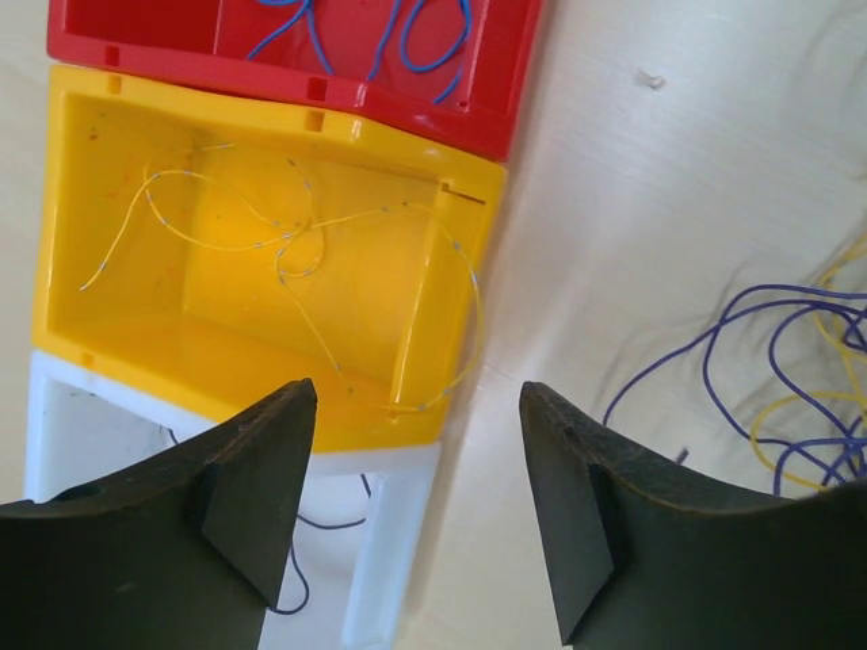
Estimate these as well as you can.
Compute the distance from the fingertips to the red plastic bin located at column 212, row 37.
~22.2 cm

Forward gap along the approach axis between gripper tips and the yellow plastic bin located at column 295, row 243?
~12.2 cm

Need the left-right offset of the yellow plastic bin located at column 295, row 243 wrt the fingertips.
left: 6.5 cm

